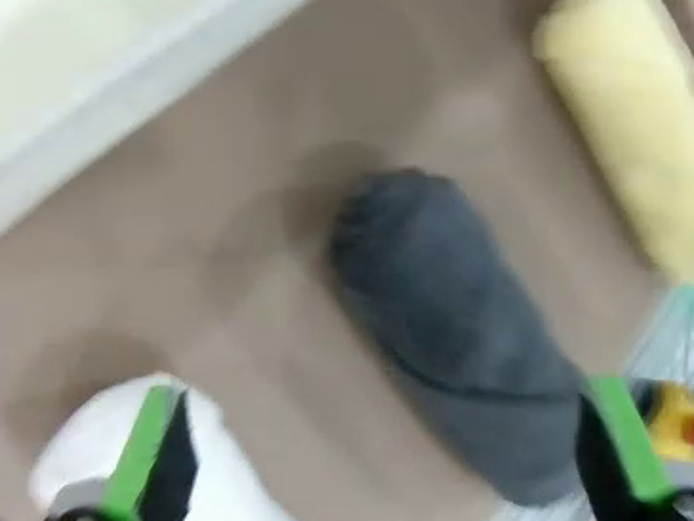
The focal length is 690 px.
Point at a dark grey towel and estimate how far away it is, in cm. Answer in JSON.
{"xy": [433, 291], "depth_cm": 30.1}
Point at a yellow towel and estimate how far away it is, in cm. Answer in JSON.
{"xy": [611, 46], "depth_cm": 39.0}
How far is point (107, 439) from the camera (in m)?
0.236
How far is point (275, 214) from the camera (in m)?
0.345
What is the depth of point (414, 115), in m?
0.390
